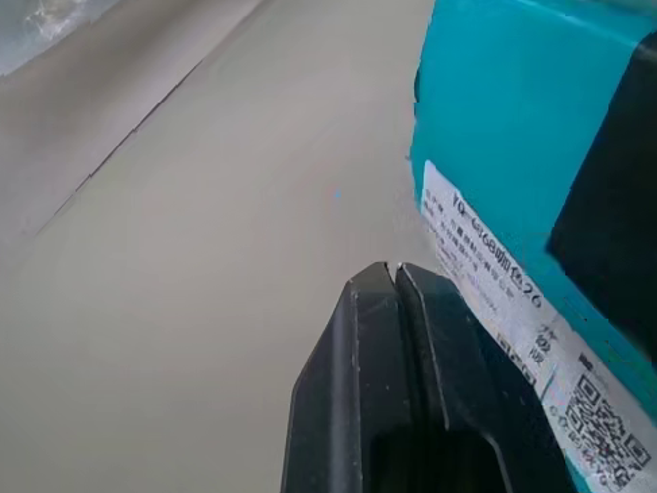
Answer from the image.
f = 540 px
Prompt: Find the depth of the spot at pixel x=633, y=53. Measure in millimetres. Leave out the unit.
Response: 70

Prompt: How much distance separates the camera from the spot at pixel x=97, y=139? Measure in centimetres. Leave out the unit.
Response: 21.6

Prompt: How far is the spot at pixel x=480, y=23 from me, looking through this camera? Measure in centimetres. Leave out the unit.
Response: 9.6

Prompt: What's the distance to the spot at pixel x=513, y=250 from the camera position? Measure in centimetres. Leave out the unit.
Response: 10.3

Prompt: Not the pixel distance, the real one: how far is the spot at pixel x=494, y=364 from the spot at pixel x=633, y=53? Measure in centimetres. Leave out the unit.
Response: 4.6

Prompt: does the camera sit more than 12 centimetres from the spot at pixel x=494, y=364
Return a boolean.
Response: false

